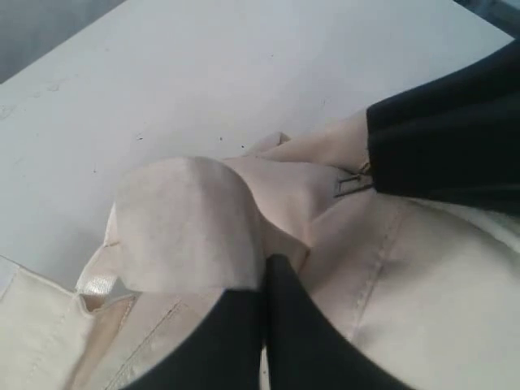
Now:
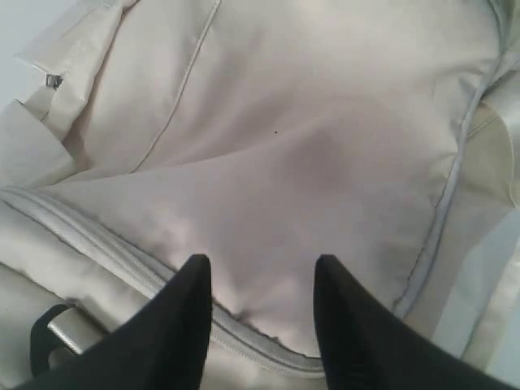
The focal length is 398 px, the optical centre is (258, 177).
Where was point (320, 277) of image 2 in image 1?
on the gripper
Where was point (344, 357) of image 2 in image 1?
on the gripper
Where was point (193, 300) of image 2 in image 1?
on the gripper
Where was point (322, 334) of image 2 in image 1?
on the gripper
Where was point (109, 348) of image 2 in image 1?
on the gripper
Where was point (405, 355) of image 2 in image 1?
on the gripper
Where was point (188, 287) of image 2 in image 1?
on the gripper
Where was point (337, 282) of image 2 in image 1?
on the gripper
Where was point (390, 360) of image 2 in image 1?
on the gripper
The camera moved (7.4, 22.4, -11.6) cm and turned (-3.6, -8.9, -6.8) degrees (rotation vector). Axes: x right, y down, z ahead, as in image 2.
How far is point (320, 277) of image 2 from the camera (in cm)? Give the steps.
Same point in image 1: it moves with the camera, so can't triangulate
Depth by eye ≈ 10.8 cm
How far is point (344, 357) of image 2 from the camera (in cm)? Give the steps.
Same point in image 1: it moves with the camera, so can't triangulate
Depth by eye ≈ 8.7 cm
